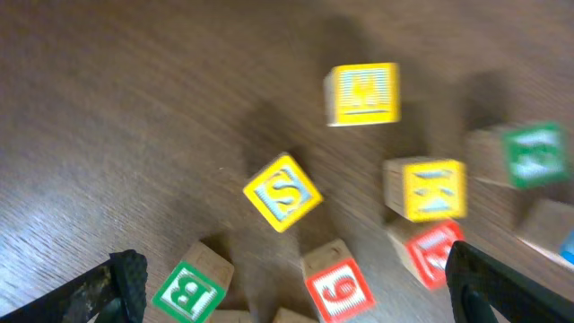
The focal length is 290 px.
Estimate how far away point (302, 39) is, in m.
0.17
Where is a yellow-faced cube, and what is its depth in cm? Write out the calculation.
Location: (282, 192)
Opposite edges: (264, 170), (301, 216)
Size in pixels = sqrt((301 - 264)^2 + (216 - 170)^2) = 59 px
Actual size: about 3.1 cm
Distance = focal length * actual size / size in pixels = 290 * 3.1 / 59 = 15.2 cm
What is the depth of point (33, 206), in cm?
18.0
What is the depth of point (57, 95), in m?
0.17
